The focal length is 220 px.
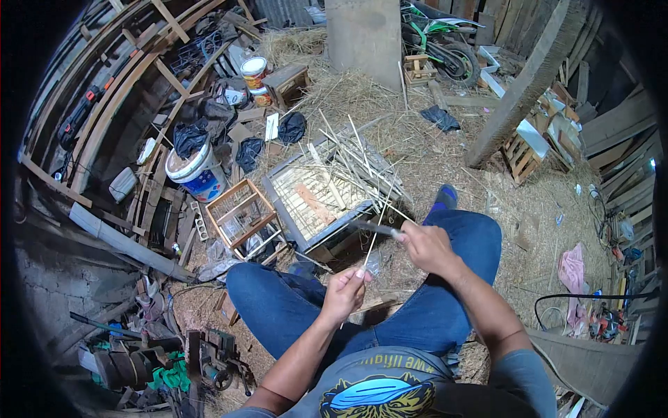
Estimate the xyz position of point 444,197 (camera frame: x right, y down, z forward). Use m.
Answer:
(0.493, -0.085, 0.949)

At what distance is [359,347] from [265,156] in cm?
110.4

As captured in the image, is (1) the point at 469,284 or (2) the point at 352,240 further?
(2) the point at 352,240

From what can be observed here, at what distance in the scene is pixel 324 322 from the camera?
36.4cm

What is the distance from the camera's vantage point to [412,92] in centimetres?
126.4

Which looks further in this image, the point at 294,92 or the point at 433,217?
the point at 294,92

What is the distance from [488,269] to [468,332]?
17.6 centimetres

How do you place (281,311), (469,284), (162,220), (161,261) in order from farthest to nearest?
1. (162,220)
2. (161,261)
3. (281,311)
4. (469,284)

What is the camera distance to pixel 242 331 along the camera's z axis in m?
0.88

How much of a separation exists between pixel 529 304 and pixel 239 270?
4.182 feet

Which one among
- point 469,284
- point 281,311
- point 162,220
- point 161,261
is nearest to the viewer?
point 469,284

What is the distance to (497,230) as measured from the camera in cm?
45.8

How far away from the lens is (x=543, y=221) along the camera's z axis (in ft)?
2.73

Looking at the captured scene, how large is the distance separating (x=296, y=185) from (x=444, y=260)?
1.806 ft

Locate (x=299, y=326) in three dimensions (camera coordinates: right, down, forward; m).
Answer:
(-0.108, 0.283, 0.486)

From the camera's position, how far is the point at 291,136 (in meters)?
1.22

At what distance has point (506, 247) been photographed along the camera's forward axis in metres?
0.84

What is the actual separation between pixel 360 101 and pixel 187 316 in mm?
1644

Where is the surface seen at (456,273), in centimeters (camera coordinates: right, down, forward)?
(21.9, 11.1, 35.9)

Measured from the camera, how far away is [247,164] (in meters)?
1.20

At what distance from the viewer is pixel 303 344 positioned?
35.9 centimetres

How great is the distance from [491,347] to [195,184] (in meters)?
1.37
